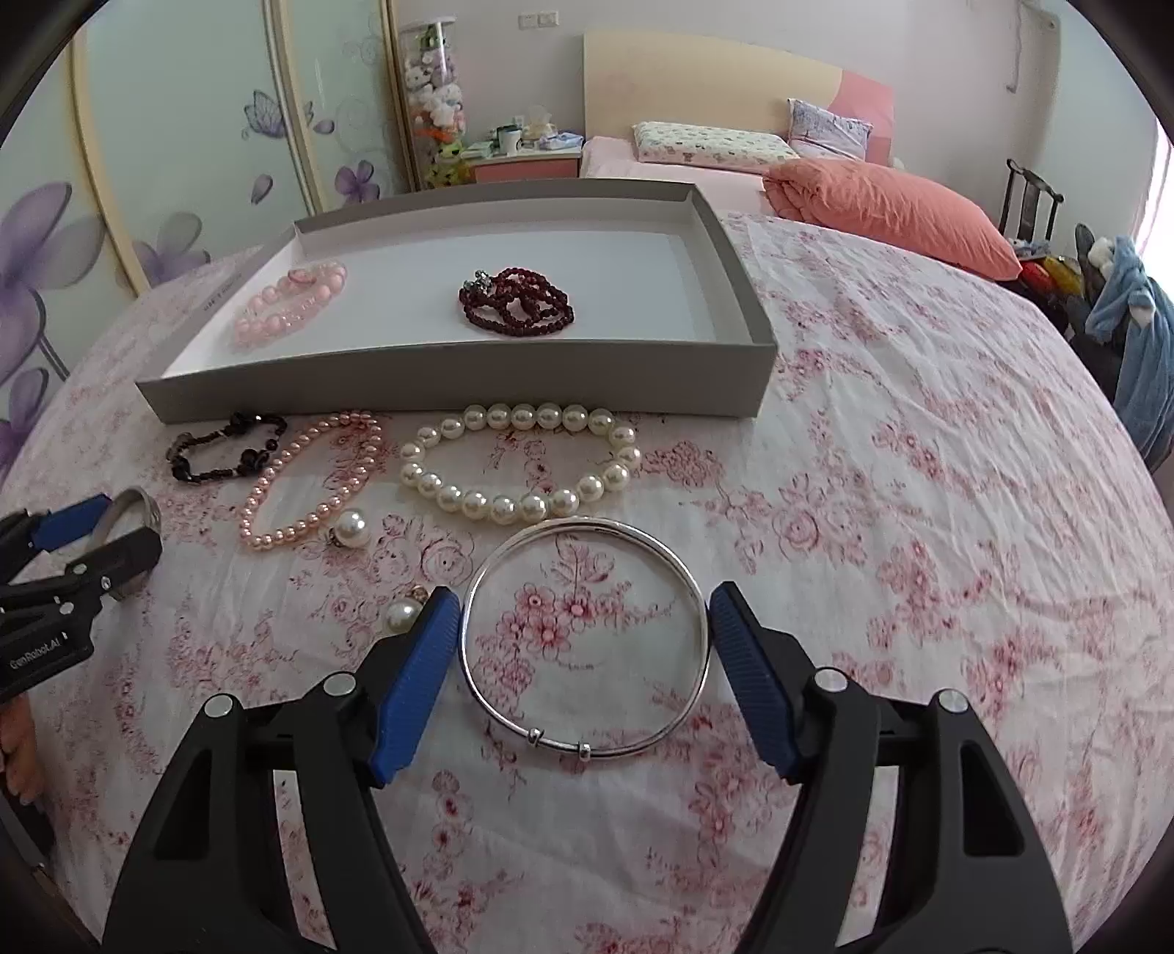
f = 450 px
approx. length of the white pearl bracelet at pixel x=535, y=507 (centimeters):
8.2
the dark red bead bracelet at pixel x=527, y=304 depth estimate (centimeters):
20.4
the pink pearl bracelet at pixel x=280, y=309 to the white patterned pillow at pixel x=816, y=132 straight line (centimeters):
214.7
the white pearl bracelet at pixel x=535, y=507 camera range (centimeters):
14.1
